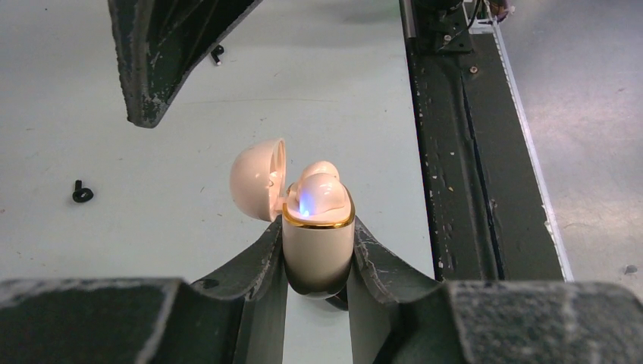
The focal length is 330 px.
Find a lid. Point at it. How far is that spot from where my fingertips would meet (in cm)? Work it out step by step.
Where the fingertips would meet: at (320, 224), depth ≈ 14.9 cm
Lid: at (258, 174), depth ≈ 9.5 cm
Ahead = object depth - fingertip depth = 9.5 - 14.9 = -5.4 cm
Right of the fingertips ≈ -1.8 cm
Down from the fingertips ≈ -2.1 cm
Straight-line distance = √(ahead² + right² + down²) = √((-5.4)² + (-1.8)² + (-2.1)²) = 6.1 cm
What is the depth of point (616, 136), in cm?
38.0
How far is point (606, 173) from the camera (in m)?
0.359
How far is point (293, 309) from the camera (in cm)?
30.5
